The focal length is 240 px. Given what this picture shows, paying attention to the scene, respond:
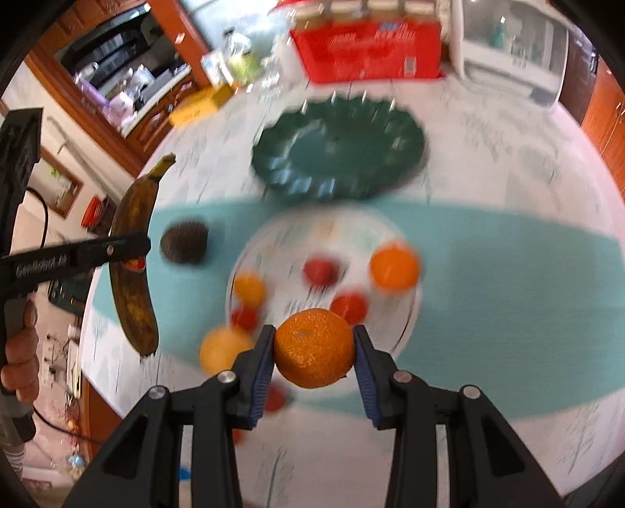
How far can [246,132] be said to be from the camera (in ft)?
1.29

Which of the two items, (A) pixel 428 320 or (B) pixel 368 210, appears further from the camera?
(B) pixel 368 210

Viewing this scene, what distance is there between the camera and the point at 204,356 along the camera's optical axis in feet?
0.61

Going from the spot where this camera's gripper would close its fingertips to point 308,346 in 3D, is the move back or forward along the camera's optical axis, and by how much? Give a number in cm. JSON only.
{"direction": "back", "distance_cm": 3.0}

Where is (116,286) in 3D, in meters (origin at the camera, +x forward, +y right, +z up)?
(0.129, -0.143, -0.013)

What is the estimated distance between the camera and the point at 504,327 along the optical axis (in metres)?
0.17

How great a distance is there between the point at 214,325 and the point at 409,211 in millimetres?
252

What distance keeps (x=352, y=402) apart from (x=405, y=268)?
12.5cm

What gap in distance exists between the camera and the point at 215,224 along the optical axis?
1.016ft

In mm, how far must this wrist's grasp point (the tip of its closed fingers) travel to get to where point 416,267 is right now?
110

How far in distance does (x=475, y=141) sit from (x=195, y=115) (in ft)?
2.17

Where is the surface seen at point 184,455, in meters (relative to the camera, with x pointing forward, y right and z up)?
(0.194, -0.159, -0.230)

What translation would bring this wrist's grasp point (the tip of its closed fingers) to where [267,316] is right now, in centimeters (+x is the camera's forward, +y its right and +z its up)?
(10.8, -4.8, -1.2)

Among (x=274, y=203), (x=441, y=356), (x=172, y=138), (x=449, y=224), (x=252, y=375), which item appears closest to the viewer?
(x=252, y=375)

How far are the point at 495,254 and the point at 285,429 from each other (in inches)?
10.71

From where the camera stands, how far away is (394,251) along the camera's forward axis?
19.1 cm

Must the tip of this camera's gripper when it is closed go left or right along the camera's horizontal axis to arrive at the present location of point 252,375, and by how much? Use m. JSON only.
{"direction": "left", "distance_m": 0.023}

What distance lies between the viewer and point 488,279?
0.622 ft

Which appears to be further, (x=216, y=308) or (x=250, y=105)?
(x=250, y=105)

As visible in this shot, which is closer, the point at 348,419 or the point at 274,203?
the point at 348,419

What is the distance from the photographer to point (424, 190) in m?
0.25

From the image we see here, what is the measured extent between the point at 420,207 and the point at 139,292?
0.28 meters

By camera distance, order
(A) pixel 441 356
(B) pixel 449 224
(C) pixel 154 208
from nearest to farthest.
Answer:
(A) pixel 441 356, (B) pixel 449 224, (C) pixel 154 208

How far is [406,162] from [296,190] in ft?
0.43

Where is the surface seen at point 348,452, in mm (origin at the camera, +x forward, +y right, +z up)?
(166, 32, -165)

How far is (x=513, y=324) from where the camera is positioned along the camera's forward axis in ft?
0.54

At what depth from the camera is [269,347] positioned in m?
0.10
